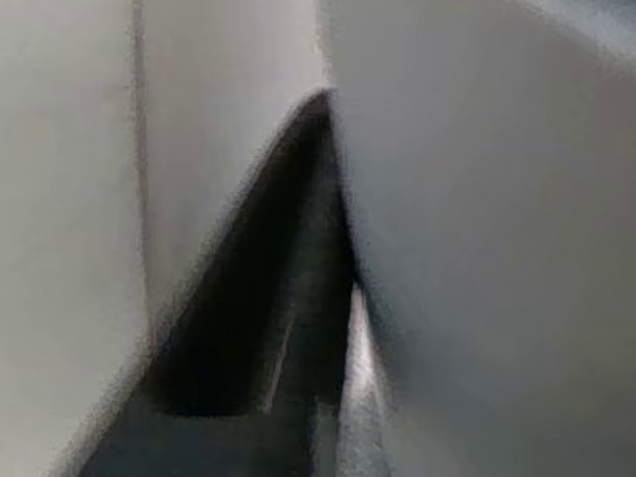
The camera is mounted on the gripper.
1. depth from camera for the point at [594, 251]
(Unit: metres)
About 0.062 m
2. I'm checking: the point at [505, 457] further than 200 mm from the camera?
No
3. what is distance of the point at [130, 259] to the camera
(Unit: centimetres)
About 12.4 cm
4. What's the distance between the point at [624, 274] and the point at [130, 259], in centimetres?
About 7.4 cm
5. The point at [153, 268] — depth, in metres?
About 0.130 m
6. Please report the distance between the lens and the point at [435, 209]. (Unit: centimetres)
About 7.2 cm
